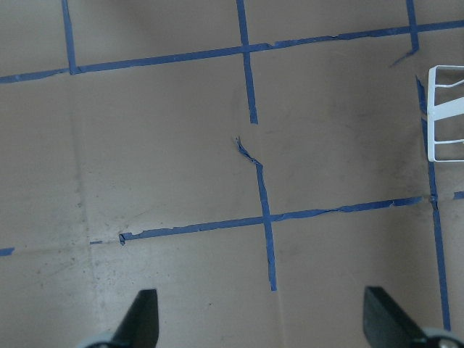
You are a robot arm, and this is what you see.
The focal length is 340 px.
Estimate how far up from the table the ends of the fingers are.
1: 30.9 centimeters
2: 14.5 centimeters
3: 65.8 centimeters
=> 1: 30.9 centimeters
